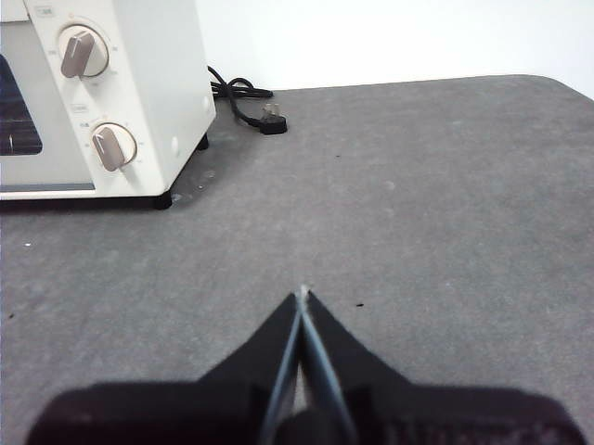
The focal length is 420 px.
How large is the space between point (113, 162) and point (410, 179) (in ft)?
0.924

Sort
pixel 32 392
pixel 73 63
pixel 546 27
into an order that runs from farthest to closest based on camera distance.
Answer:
1. pixel 546 27
2. pixel 73 63
3. pixel 32 392

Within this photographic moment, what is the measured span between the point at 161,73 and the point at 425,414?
383mm

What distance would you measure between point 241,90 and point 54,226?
1.307 feet

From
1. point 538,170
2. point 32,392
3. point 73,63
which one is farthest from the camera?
point 538,170

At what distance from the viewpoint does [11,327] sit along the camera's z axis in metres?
0.289

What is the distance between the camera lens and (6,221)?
407 mm

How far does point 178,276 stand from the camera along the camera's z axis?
32.5 cm

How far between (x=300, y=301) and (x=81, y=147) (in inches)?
12.12

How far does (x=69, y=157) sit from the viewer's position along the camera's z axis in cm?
36.2

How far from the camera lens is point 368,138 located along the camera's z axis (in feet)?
1.741

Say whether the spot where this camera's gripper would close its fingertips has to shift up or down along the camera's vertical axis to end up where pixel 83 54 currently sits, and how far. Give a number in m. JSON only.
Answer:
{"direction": "up", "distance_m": 0.147}

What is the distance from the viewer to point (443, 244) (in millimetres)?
341

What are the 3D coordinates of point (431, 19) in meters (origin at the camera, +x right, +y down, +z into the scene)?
(0.197, -0.315, 0.654)

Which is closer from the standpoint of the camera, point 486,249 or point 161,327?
point 161,327

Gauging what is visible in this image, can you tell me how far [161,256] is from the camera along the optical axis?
34.8 centimetres

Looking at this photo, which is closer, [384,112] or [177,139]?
[177,139]

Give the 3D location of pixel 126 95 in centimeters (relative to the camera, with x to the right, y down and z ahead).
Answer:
(-13.8, -9.8, 32.7)

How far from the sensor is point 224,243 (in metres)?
0.359

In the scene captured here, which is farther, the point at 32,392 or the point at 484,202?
the point at 484,202

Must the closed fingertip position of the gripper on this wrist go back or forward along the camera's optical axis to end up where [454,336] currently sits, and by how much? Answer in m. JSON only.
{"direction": "forward", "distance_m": 0.131}

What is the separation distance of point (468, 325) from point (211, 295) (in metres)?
0.178

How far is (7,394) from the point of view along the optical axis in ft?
0.800

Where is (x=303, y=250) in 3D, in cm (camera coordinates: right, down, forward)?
(0.0, 2.5, 34.4)

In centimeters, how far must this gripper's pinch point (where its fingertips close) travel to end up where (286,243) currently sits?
22.1

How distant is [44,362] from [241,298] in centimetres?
12.8

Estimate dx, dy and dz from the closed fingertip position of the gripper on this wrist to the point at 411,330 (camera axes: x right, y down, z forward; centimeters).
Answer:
(6.9, 4.4, 13.5)
